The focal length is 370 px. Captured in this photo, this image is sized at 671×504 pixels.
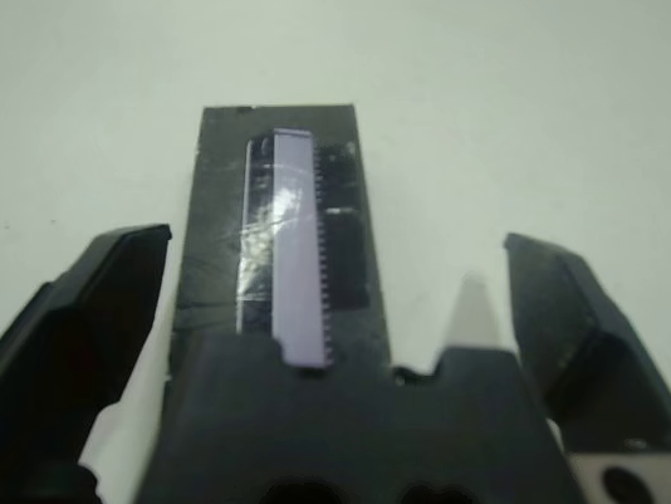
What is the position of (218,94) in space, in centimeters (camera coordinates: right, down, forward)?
(-6.3, -8.4, 20.3)

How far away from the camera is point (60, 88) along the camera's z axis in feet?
0.664

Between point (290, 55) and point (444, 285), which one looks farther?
point (290, 55)

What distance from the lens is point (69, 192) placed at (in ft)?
0.549

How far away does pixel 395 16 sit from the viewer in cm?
24.3

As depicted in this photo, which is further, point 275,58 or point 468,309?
point 275,58

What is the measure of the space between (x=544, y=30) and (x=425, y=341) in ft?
0.734

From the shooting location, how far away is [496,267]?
15.3 cm

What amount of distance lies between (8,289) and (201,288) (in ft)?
0.295

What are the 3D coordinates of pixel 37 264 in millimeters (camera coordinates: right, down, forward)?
(-120, 5, 147)

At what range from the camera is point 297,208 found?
130 millimetres

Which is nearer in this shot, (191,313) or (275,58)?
(191,313)

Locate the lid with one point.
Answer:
[285,221]

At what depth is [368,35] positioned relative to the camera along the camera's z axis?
233 millimetres

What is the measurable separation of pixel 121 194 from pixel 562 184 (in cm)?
20.4

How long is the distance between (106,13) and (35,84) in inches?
2.82

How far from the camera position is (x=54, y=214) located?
0.528 ft

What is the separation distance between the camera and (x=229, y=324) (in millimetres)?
107
